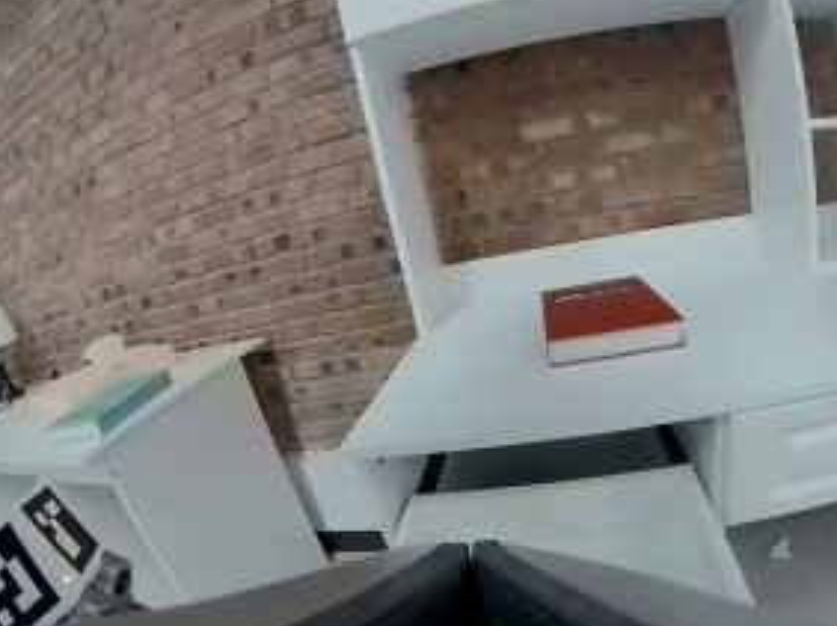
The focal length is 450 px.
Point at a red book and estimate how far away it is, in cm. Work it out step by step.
Position in the image: (609, 318)
Edge pixels: (544, 330), (672, 308)
Size in the image = √((672 - 544)² + (330 - 308)²) = 130 px
Real size ≈ 17.4 cm
Depth = focal length · real size / size in the image = 450 · 17.4 / 130 = 60.2 cm
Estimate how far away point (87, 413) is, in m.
0.70
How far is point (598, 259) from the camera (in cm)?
92.9
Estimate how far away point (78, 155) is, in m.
1.09
